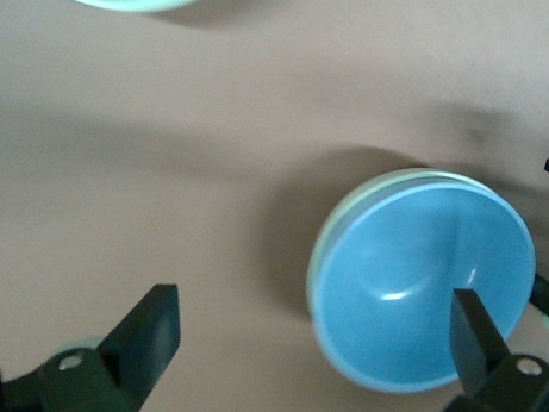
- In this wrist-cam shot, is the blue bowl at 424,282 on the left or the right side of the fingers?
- Right
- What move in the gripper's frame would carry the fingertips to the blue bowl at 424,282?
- Right 6.5 cm, down 5.1 cm and forward 15.0 cm
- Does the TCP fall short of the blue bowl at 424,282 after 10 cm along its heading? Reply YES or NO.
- YES
